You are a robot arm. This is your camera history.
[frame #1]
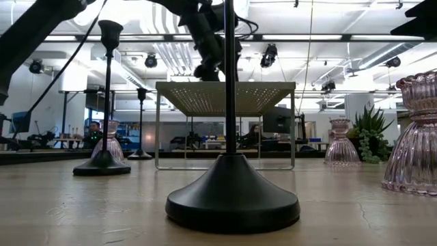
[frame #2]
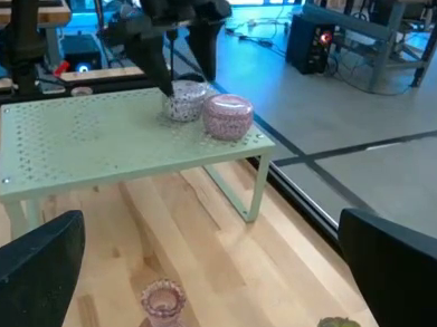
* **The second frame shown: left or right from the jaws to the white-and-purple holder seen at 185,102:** Left.
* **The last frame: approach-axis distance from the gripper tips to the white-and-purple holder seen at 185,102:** 369 millimetres.
